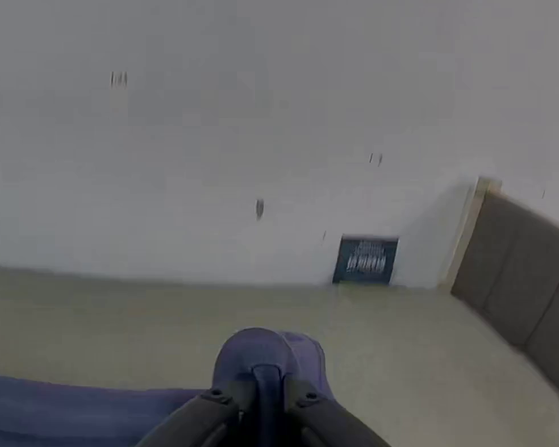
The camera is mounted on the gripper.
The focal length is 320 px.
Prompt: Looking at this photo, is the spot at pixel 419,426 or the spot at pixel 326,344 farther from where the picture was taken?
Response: spot at pixel 326,344

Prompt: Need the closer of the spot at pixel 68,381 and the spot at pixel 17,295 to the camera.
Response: spot at pixel 68,381

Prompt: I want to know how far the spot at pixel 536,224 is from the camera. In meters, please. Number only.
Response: 0.581

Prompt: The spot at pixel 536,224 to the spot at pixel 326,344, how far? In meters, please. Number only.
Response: 0.544

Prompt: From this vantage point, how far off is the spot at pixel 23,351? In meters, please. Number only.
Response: 0.393

